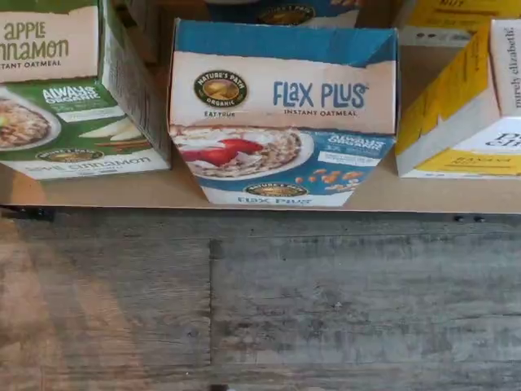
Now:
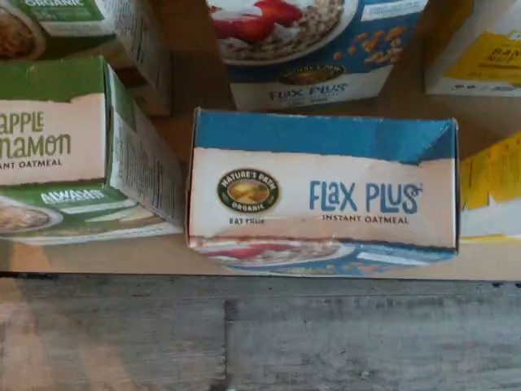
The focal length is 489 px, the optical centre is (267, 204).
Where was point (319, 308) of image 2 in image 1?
[297, 247]
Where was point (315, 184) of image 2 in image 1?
[278, 84]
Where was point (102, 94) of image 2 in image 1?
[95, 6]
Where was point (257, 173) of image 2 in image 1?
[228, 74]
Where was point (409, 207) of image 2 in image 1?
[357, 102]
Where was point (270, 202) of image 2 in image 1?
[239, 99]
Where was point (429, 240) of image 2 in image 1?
[373, 128]
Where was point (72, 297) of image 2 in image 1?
[68, 238]
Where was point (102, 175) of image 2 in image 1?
[95, 74]
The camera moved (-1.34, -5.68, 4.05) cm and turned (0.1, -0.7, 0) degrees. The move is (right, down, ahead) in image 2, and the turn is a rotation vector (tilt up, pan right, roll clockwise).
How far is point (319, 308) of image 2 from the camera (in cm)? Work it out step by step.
In image 1: (297, 247)
Lens distortion: small
With the camera's turn undone = (297, 247) rotated by (-0.1, 0.7, 0) degrees = (303, 248)
Shift in y = 248 − 308 = -60 px
Pixels from centre = 248 − 204 = 44 px
Depth = (focal length × move down − pixels from centre × move ahead) / shift = (489 × (-5.68) − 44 × 4.05) / (-60) = (-2777.52 − 178.2) / (-60) = -2955.72 / (-60) = 49.3 cm
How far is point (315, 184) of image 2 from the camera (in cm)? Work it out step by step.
In image 1: (278, 84)
Lens distortion: small
With the camera's turn undone = (278, 84) rotated by (-0.1, 0.7, 0) degrees = (284, 85)
Shift in y = 85 − 184 = -99 px
Pixels from centre = 85 − 204 = -119 px
Depth = (focal length × move down − pixels from centre × move ahead) / shift = (489 × (-5.68) − (-119) × 4.05) / (-99) = (-2777.52 − (-481.95)) / (-99) = -2295.57 / (-99) = 23.2 cm
